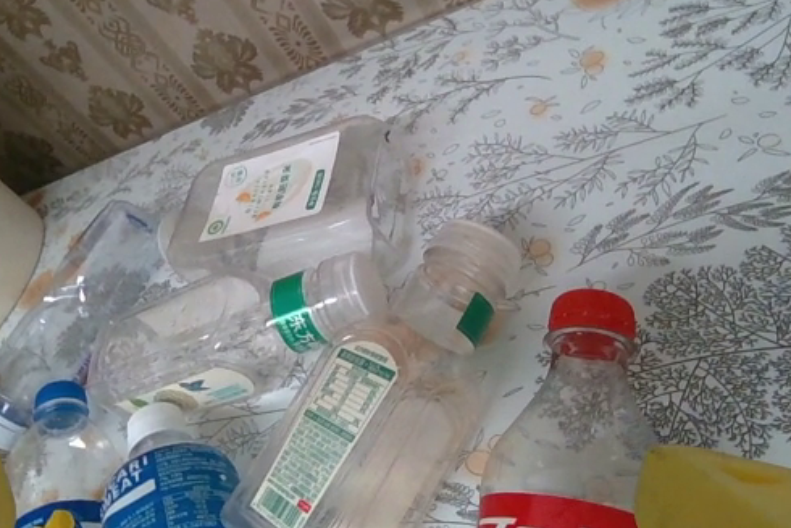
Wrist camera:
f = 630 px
Q: Which direction, left or right as seen in the image, should the white label seen at (x=323, y=430) be nudged to get it closer to the red-labelled cola bottle seen at (x=570, y=501)? Format: JSON
A: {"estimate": "right"}
Q: If this photo were mirrored left to right, would the red-labelled cola bottle seen at (x=570, y=501) end up on the left half? Format: JSON
A: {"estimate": "yes"}
